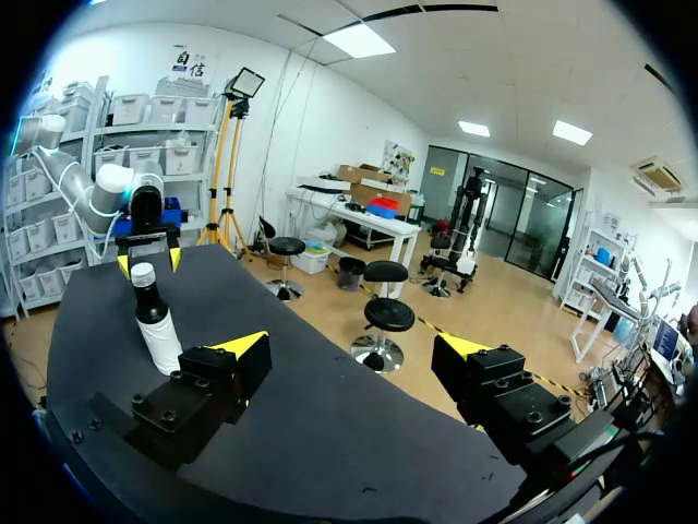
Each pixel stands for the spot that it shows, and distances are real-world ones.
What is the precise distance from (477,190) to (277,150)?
8.091 ft

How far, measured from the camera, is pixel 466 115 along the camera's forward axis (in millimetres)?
2948

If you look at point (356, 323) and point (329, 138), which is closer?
point (356, 323)

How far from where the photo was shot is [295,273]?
2425 mm

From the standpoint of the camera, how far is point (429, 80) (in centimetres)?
219.9

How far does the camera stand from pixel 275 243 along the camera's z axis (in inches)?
70.57

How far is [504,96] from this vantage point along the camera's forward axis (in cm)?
182.8

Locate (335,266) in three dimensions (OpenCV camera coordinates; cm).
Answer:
(-22.4, 11.4, 275.8)

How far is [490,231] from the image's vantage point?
443.7cm

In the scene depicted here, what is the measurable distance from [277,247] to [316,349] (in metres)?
1.439

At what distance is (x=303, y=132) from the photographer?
259.0 centimetres

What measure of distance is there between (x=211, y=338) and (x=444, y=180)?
222.31 inches

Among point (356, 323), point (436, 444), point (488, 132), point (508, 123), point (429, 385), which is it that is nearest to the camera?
point (436, 444)

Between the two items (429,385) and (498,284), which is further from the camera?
(498,284)

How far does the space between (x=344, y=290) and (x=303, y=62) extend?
2.855 metres

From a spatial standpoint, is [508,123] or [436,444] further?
[508,123]

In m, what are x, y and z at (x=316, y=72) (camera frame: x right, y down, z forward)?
(-0.491, -2.442, 2.287)

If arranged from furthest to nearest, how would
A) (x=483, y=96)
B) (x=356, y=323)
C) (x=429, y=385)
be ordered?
(x=483, y=96) → (x=356, y=323) → (x=429, y=385)

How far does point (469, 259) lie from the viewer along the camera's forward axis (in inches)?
116.87

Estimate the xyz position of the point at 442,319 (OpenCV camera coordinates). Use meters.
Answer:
(0.869, 0.609, 2.089)

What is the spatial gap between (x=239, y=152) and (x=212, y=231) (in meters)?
0.999

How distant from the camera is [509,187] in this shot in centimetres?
397.1

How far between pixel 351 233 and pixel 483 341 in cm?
254.2
